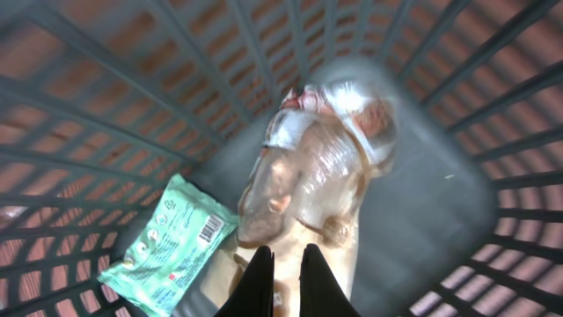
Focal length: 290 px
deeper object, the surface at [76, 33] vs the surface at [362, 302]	The surface at [362, 302].
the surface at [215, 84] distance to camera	0.208 metres.
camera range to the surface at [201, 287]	0.295 metres.
